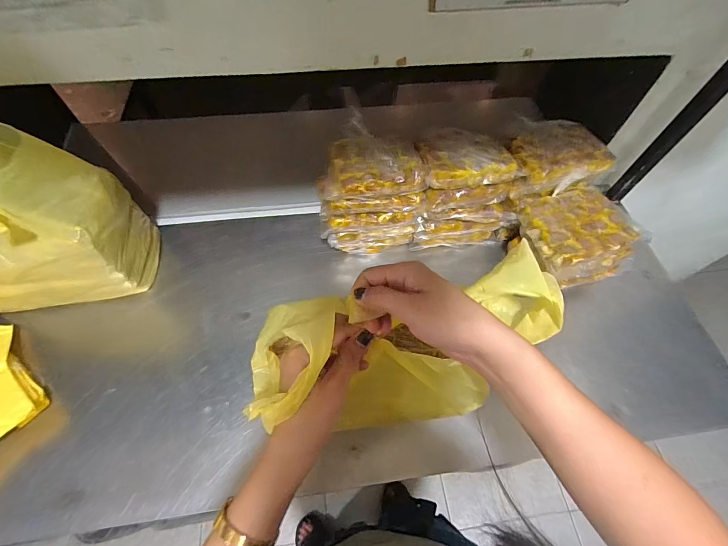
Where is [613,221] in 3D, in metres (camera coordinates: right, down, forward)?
(0.388, -0.081, 0.534)

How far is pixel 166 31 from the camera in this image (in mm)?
415

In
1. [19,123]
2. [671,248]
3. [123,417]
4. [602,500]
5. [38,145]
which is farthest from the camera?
[671,248]

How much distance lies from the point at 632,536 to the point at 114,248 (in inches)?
25.31

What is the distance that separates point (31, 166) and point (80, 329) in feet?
0.870

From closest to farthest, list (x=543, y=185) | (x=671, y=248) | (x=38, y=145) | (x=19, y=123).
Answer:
1. (x=38, y=145)
2. (x=543, y=185)
3. (x=19, y=123)
4. (x=671, y=248)

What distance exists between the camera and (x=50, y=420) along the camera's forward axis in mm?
489

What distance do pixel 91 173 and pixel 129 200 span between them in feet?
0.291

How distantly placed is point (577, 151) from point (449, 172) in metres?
0.221

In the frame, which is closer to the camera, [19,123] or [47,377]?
[47,377]

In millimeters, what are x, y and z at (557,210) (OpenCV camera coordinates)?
(313, -101, 554)

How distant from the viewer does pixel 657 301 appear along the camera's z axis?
600mm

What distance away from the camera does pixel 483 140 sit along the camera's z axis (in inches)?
22.27

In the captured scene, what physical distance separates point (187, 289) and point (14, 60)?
361 mm

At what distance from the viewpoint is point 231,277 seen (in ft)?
1.996

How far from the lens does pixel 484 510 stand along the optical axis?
106.7cm

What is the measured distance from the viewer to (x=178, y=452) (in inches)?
18.67

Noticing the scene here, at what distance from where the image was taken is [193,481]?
459mm

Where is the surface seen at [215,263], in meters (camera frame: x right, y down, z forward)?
(-0.266, -0.016, 0.618)

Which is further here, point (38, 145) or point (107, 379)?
point (107, 379)

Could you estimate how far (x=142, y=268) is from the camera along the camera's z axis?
57.3 centimetres

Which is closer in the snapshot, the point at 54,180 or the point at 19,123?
the point at 54,180

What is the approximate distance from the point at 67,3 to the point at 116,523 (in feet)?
2.015
